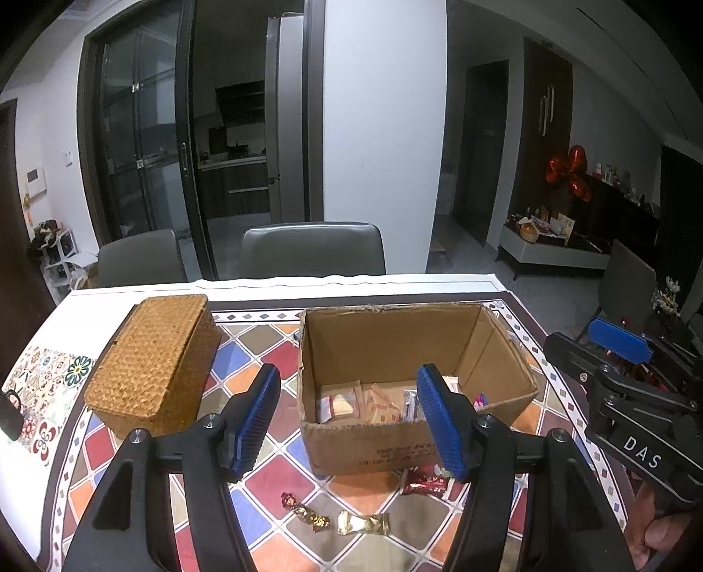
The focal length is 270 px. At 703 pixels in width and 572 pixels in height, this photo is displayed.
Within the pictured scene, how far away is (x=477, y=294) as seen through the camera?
607 mm

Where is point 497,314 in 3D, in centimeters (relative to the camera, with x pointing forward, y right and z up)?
(54.1, 33.5, -3.5)

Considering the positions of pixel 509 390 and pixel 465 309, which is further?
pixel 465 309

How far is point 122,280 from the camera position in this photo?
0.653 meters

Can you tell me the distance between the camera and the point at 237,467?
62 mm

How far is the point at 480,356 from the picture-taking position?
325 millimetres

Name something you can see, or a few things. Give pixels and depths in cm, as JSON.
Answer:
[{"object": "open cardboard box", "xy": [387, 343], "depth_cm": 34.0}, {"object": "red wrapper", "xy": [424, 482], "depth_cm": 25.4}, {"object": "closed wicker basket", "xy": [154, 360], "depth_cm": 29.7}]

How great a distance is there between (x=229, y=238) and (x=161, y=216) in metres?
1.224

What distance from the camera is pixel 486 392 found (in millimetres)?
306

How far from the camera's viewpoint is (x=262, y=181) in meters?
2.902

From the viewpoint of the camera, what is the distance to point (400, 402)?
14.26 inches

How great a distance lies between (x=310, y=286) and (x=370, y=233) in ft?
0.659

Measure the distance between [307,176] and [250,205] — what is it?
7.078 ft

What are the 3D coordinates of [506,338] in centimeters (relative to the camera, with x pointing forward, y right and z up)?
(27.0, 18.2, -4.5)

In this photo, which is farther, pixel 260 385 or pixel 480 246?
pixel 480 246

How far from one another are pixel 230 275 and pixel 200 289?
147.7 centimetres

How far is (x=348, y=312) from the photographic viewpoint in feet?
1.004

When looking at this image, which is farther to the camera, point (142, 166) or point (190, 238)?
point (190, 238)
